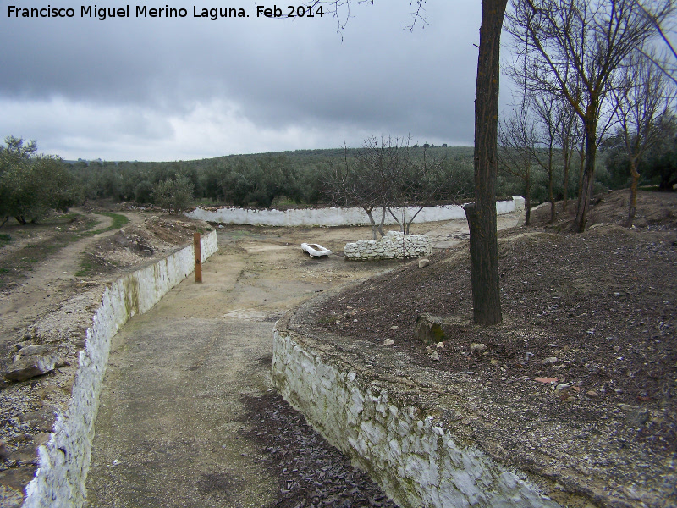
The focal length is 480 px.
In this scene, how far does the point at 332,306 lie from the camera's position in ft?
23.3

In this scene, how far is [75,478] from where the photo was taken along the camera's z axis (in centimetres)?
376

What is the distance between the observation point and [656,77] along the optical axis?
10469 millimetres

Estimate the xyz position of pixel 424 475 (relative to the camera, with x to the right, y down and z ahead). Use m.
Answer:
(0.56, 1.45, 3.15)

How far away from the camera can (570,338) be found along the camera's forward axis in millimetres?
4105

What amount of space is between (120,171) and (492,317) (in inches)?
2147

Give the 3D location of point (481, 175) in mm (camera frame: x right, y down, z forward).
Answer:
(1350, -737, 4520)

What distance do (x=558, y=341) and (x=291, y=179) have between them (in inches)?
1328

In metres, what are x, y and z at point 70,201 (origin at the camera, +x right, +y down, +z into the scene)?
(-14.34, -2.79, 25.70)

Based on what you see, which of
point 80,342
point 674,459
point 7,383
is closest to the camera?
point 674,459

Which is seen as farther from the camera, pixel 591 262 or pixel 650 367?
pixel 591 262

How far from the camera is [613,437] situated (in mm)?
2623

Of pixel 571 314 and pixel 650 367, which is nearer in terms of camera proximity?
pixel 650 367

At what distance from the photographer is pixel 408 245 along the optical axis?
58.7ft

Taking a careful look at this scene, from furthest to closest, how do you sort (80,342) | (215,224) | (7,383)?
1. (215,224)
2. (80,342)
3. (7,383)

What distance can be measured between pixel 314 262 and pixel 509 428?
1541 centimetres

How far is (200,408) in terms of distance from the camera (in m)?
5.61

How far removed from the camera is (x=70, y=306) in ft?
23.8

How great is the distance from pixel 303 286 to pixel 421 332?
961cm

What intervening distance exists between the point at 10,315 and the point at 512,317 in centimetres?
721

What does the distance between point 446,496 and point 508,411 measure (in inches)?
25.8

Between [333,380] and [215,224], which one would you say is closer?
[333,380]

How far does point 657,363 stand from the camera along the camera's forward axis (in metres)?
3.33
